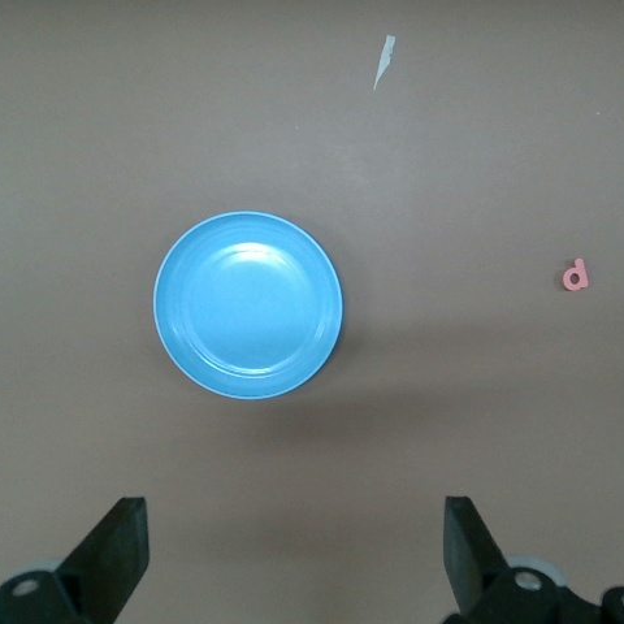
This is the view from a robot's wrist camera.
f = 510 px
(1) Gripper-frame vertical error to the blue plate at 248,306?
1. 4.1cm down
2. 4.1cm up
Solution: 2
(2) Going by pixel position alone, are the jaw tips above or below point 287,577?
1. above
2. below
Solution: 1
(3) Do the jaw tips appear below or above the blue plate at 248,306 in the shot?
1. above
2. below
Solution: 2
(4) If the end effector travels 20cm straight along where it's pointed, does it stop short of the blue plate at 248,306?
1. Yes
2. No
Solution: 1
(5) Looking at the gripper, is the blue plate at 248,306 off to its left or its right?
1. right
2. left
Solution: 2
